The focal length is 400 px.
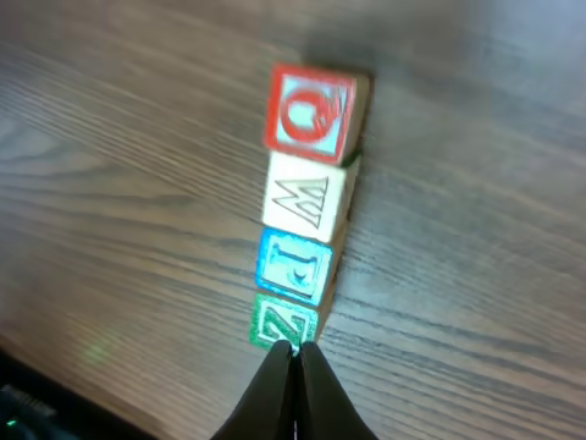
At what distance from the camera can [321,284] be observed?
0.16 metres

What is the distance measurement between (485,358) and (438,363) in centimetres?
2.1

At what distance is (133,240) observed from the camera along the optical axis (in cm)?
22.7

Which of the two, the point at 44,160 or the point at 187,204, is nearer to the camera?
the point at 187,204

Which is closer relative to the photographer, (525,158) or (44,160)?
(525,158)

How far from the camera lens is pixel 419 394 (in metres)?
0.20

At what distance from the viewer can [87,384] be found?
301 mm

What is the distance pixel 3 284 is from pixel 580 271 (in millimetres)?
352

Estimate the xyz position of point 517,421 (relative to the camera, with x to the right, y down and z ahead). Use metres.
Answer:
(0.108, 0.097, 0.189)

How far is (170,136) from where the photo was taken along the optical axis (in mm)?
192

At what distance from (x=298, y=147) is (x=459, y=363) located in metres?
0.13

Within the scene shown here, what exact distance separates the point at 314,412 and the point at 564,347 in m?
0.16

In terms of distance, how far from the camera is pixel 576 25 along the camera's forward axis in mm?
126

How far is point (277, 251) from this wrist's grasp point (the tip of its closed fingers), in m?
0.07

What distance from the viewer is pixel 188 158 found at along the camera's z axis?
0.19m

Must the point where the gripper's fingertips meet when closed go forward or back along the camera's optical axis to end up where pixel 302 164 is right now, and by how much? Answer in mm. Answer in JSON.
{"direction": "forward", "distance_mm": 48}

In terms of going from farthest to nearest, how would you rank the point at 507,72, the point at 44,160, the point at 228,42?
the point at 44,160
the point at 228,42
the point at 507,72

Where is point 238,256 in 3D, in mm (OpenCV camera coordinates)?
(-28, 19, 206)

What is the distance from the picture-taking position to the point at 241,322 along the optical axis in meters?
0.22

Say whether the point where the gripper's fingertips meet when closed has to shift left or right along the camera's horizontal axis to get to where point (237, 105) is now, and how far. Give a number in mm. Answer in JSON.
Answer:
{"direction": "left", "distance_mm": 24}

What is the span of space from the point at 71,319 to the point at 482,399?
0.26 metres

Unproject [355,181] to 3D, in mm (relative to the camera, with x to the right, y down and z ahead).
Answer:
(27, -17, 170)

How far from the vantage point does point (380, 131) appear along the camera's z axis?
159mm

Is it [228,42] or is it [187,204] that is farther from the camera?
[187,204]

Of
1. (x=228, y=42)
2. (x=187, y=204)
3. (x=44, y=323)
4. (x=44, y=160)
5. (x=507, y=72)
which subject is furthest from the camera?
(x=44, y=323)

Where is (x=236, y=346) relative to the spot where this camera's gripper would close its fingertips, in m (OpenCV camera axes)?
(-0.033, 0.040, 0.138)

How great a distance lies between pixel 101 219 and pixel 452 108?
0.19 meters
